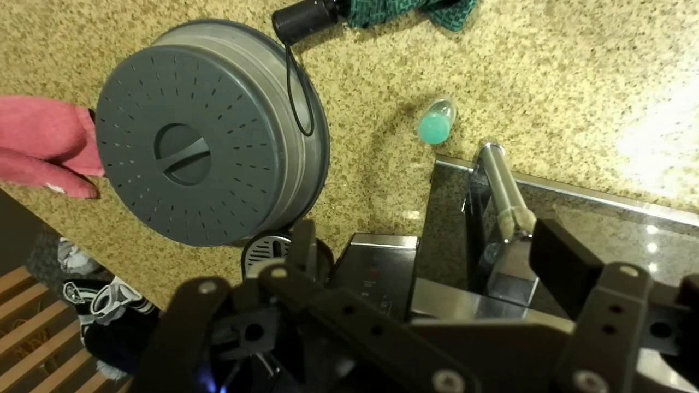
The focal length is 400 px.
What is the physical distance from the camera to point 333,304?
0.310 ft

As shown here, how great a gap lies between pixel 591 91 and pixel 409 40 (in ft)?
0.587

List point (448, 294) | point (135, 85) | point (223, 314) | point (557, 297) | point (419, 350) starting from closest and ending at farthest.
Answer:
point (419, 350) < point (223, 314) < point (557, 297) < point (448, 294) < point (135, 85)

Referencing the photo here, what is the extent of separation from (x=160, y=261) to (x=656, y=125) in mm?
616

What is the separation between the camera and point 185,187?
422mm

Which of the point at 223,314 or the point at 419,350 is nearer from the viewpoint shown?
the point at 419,350

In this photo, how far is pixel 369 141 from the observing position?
0.444 metres

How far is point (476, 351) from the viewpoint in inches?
3.49

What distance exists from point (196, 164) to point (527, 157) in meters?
0.342

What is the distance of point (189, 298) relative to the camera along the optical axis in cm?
10.2

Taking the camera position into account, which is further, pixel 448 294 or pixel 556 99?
pixel 556 99

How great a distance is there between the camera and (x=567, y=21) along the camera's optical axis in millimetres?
363

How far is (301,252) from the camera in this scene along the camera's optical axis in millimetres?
130

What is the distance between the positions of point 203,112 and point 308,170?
0.121m

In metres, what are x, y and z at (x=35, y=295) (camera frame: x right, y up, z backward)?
(-0.728, -0.226, -0.921)

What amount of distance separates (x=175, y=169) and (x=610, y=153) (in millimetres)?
440

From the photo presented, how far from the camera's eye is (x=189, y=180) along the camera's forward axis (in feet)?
1.395

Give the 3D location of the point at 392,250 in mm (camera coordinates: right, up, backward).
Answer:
(43, -55, -417)

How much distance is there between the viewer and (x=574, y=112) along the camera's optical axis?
38.6 cm

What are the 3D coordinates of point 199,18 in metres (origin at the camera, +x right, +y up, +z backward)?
(-0.169, 0.198, -0.444)

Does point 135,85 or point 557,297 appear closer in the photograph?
point 557,297

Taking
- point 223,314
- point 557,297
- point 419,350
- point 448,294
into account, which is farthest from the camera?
point 448,294

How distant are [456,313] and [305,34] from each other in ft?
1.046
